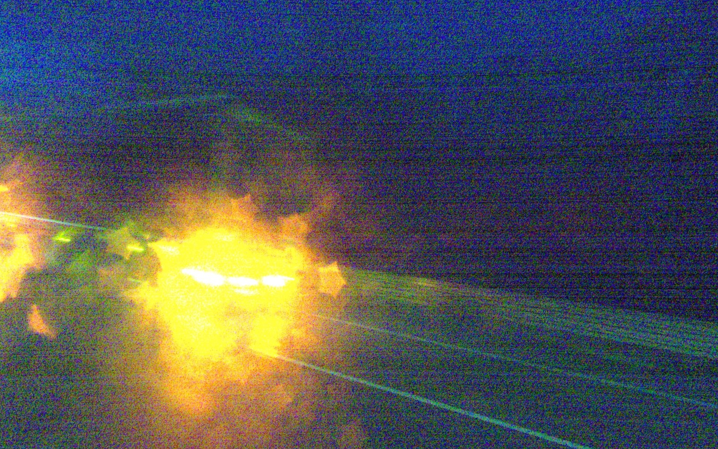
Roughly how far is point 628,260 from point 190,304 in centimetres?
1613

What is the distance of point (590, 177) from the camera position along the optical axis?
17851mm

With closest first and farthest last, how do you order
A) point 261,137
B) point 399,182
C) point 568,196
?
point 261,137
point 568,196
point 399,182

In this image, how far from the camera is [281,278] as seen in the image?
9.08 m

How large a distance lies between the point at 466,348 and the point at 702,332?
5.28 m

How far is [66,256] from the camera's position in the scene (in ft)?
35.5

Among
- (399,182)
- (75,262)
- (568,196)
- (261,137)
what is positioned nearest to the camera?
(261,137)

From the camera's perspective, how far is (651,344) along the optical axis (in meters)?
9.92

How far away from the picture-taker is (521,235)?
2285 centimetres

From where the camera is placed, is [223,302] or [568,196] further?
[568,196]

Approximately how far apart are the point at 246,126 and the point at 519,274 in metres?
14.2

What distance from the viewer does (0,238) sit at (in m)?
12.6

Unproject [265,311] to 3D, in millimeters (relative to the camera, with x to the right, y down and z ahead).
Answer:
(-1848, 1659, 8977)

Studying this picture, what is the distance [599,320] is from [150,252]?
10.00 meters

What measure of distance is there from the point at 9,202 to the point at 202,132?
304 inches

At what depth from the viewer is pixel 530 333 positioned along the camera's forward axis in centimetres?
1140

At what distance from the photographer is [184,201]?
8613 mm

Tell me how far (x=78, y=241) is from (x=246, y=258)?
15.6 feet

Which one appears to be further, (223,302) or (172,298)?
(172,298)

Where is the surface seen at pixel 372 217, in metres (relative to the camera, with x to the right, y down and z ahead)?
(0.86, -0.41, 29.55)

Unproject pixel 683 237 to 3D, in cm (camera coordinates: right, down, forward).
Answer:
(1375, 52, 1915)

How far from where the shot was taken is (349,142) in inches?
400

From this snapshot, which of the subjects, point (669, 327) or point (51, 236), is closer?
point (669, 327)
